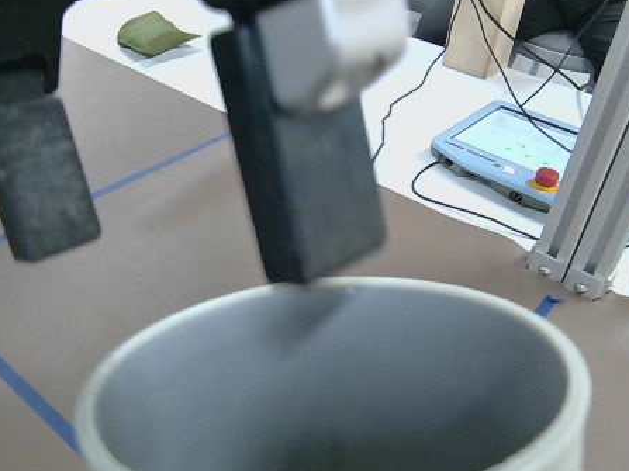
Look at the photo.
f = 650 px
The depth at the spot at column 131, row 75 is 87.0 centimetres.
From the lens, the spot at column 24, row 239 is about 20.1 centimetres away.
The image puts the spot at column 535, row 412 at a depth of 12.7 centimetres.
Of the spot at column 500, row 353 and the spot at column 539, row 86, the camera is closer to the spot at column 500, row 353.
